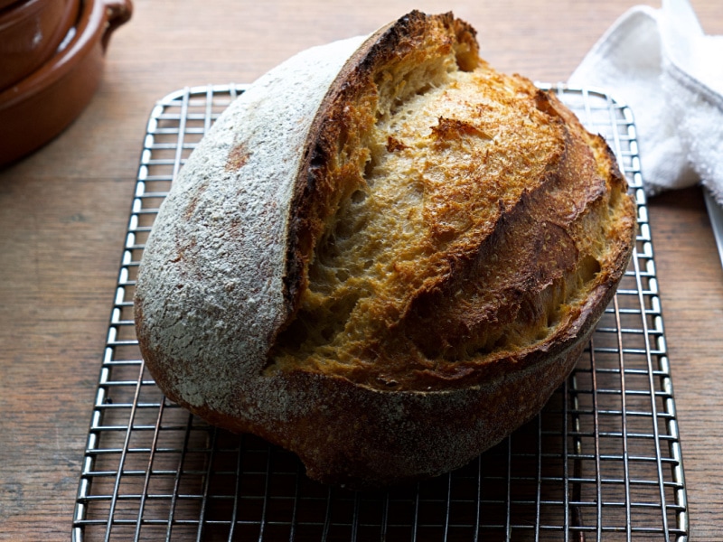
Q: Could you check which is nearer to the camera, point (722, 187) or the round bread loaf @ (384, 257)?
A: the round bread loaf @ (384, 257)
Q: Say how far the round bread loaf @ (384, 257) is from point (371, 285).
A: about 1.4 cm
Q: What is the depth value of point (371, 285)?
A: about 53.1 cm
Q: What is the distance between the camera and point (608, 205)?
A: about 59.9 cm
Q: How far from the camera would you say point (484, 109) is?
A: about 57.8 cm
